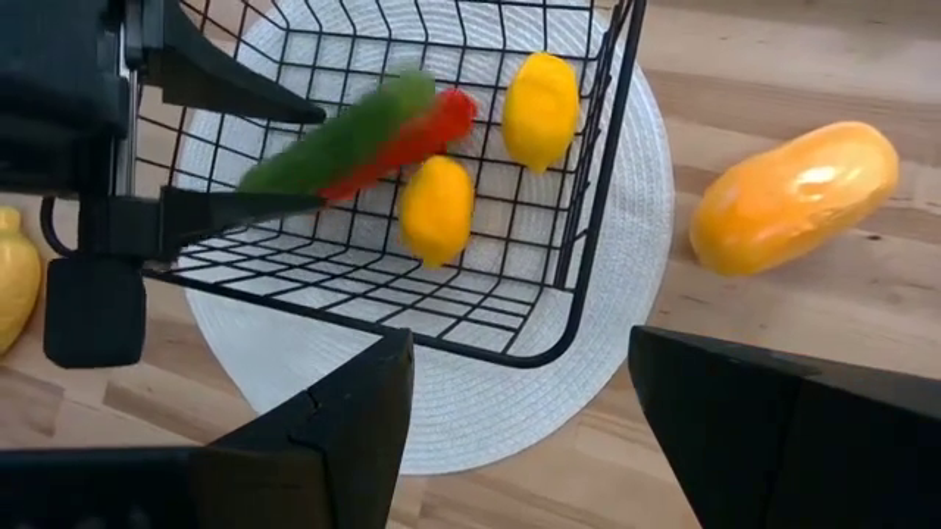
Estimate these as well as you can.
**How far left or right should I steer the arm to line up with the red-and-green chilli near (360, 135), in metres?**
0.078 m left.

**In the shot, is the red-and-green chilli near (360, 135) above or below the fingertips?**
In the shot, the red-and-green chilli near (360, 135) is above the fingertips.

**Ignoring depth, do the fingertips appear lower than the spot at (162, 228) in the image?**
Yes.

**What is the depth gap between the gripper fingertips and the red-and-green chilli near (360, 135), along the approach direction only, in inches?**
About 7.2 in along the axis.

